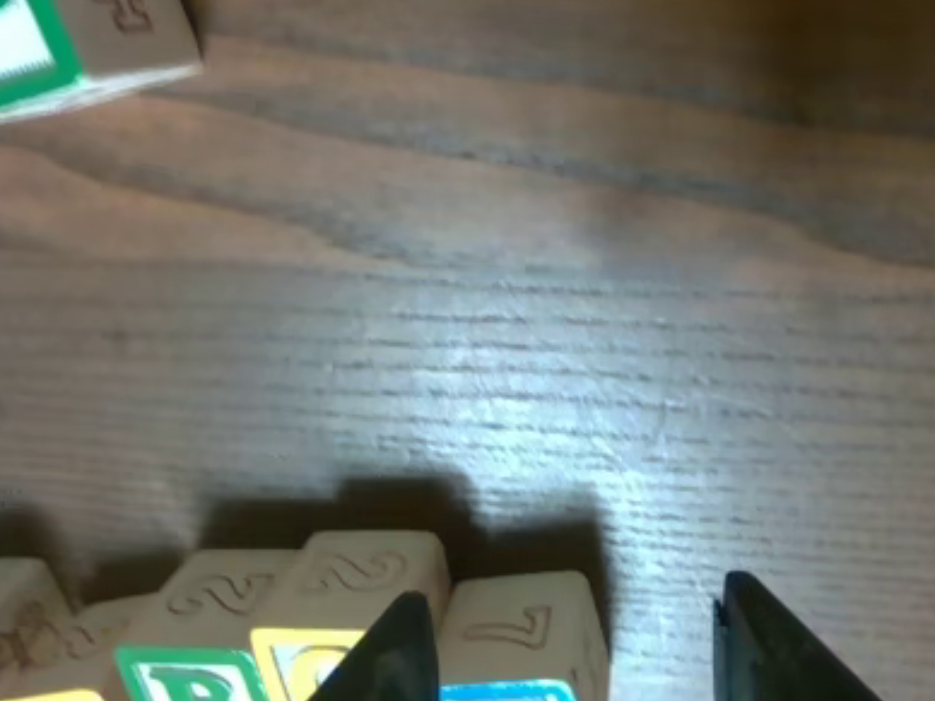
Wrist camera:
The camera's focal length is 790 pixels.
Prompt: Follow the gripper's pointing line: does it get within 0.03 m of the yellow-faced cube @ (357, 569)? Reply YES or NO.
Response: NO

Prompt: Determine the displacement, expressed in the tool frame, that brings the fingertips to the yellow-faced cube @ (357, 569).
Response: 0.040 m to the left, 0.032 m down, 0.054 m forward

